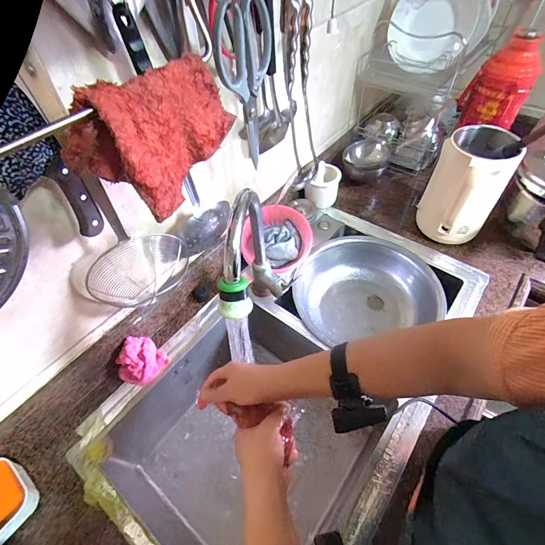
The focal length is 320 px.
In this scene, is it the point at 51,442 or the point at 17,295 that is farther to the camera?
the point at 51,442

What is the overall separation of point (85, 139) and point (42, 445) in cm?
57.1

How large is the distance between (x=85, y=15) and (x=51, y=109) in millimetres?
119

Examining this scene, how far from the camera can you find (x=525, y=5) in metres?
1.090

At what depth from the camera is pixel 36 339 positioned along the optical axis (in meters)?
0.513

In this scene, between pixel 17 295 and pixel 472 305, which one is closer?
pixel 17 295

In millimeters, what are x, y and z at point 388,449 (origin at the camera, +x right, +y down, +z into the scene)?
(203, 310, 559)

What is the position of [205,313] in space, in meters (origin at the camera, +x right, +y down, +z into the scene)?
(-0.153, 0.093, 0.730)

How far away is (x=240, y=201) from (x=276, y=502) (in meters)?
0.390

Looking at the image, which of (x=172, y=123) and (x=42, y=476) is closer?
(x=172, y=123)

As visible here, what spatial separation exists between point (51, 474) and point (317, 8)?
108.8cm

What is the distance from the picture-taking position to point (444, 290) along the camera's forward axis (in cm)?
77.5

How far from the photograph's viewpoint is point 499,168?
2.174 feet

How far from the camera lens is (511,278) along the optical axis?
30.17 inches

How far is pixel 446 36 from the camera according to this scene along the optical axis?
77.8 centimetres

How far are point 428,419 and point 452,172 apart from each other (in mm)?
508

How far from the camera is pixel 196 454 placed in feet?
2.494

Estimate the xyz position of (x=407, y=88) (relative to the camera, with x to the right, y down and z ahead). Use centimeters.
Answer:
(38.9, -53.0, 92.1)

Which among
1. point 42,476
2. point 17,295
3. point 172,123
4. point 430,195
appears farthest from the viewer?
point 430,195

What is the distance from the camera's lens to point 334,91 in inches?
38.21

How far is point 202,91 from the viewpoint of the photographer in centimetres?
34.8

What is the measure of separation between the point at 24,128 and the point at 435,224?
0.818 m

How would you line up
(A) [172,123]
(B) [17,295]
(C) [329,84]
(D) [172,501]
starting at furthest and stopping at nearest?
(C) [329,84], (D) [172,501], (B) [17,295], (A) [172,123]
